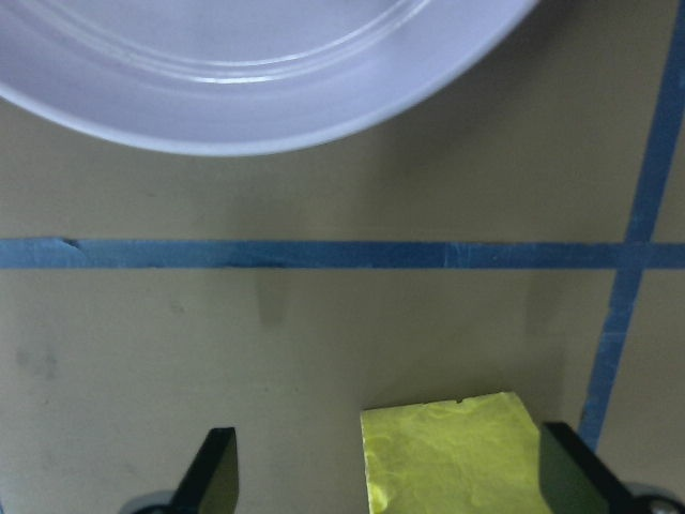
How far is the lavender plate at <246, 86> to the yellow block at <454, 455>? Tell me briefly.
distance from the lavender plate at <246, 86> to the yellow block at <454, 455> is roughly 0.129 meters
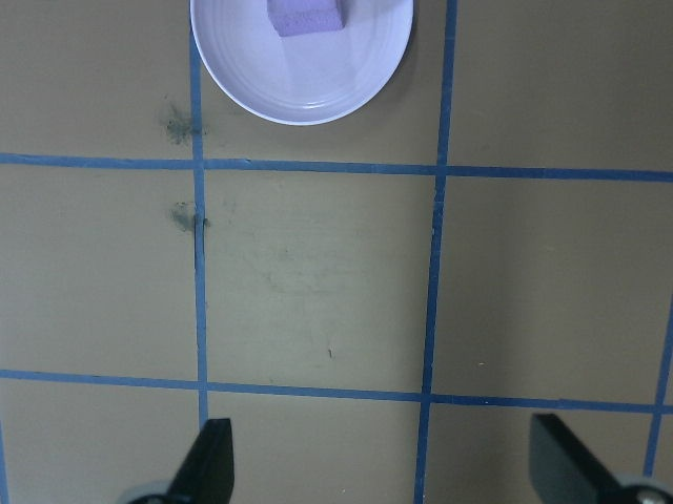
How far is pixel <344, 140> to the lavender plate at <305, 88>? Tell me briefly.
distance from pixel <344, 140> to the lavender plate at <305, 88> is roughly 0.061 meters
